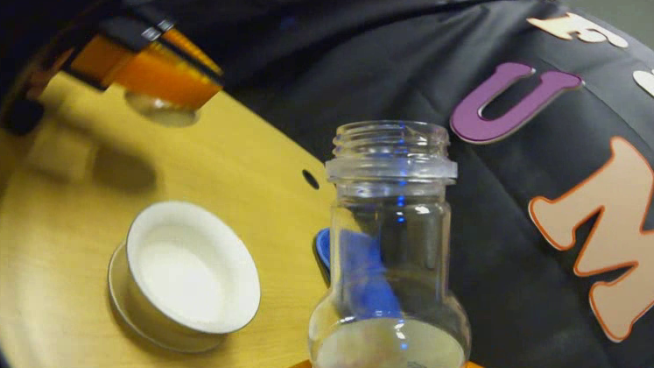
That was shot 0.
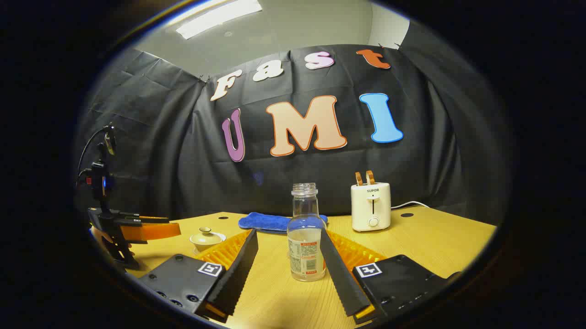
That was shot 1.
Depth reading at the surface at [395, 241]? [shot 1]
25.7 centimeters
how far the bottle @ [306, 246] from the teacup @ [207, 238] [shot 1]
23.4 centimeters
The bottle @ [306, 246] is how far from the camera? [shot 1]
16.9 centimeters
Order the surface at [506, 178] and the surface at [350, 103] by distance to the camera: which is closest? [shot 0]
the surface at [506, 178]
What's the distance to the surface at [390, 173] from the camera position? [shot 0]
8.1 centimeters
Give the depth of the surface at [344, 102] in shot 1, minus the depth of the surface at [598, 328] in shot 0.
38.4 centimeters
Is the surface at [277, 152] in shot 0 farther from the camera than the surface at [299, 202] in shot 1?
yes
